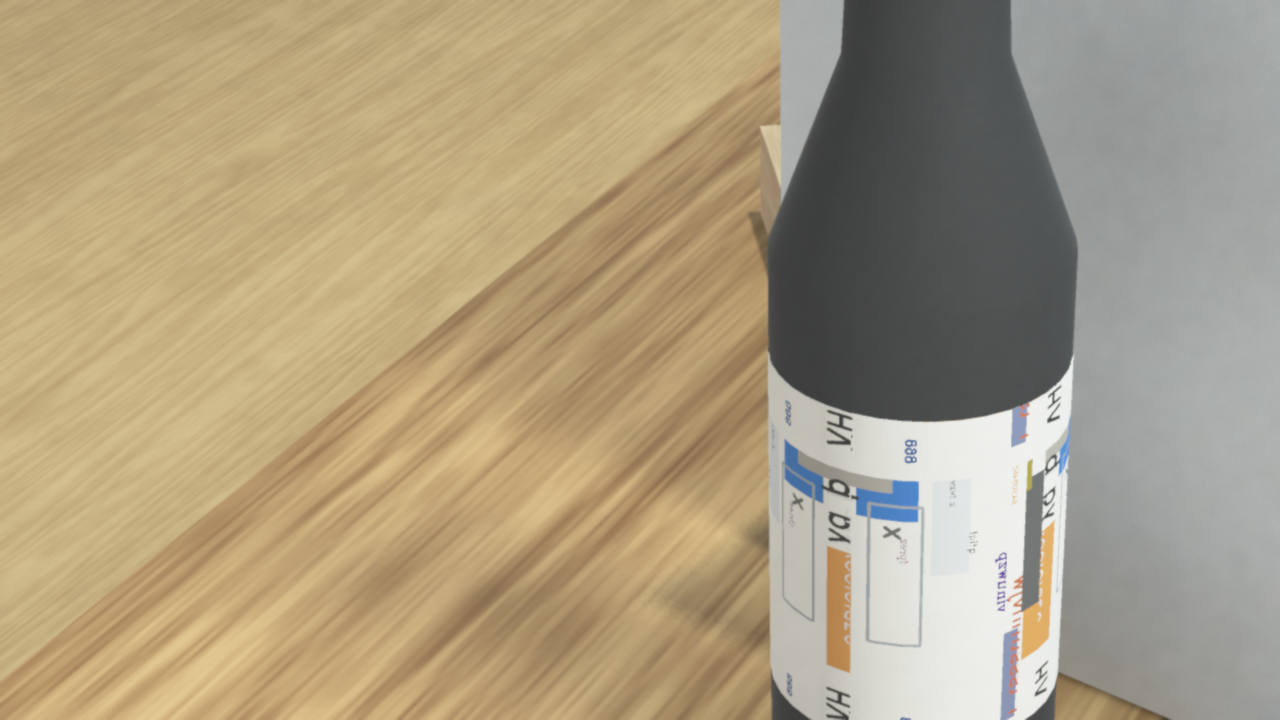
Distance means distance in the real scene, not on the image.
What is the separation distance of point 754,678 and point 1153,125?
0.17 m

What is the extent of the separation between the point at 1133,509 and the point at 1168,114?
95mm

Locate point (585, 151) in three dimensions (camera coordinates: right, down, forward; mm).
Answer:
(-47, -178, 2396)

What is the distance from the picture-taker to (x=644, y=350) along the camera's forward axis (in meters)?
0.80

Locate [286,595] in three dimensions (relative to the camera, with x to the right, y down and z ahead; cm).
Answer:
(-8.8, 5.8, 69.3)

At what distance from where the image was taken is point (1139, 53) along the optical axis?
1.874 ft

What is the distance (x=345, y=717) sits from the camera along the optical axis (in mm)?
647

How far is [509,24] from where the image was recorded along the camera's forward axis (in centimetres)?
266.2

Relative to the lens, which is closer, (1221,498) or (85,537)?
(1221,498)

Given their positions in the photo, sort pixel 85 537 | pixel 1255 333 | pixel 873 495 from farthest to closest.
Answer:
pixel 85 537, pixel 1255 333, pixel 873 495

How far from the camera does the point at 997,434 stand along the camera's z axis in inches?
20.97

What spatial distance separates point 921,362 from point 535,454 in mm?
244

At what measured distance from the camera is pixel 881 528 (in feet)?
1.78

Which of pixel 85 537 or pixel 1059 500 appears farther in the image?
pixel 85 537

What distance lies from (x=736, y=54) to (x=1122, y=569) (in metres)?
1.98

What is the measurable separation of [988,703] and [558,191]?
1.78m

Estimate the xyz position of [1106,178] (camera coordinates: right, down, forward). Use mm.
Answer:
(98, -38, 589)

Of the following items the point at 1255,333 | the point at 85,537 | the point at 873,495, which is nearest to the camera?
the point at 873,495

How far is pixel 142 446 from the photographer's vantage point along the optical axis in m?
1.97

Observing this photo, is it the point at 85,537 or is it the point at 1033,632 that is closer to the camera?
the point at 1033,632

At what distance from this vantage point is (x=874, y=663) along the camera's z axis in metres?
0.56

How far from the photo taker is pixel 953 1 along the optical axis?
50.4cm

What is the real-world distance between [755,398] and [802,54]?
163mm
